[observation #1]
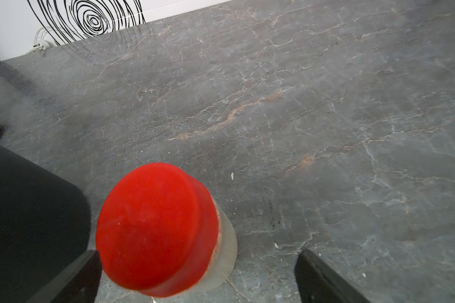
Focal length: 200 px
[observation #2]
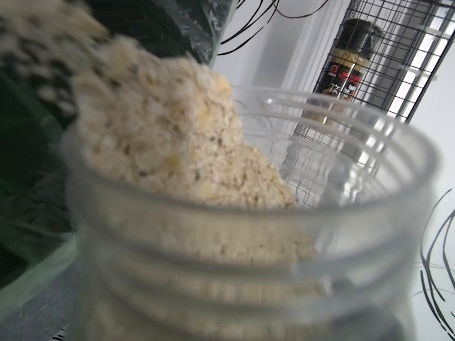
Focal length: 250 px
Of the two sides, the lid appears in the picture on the right.
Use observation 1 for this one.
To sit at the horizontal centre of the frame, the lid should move right.
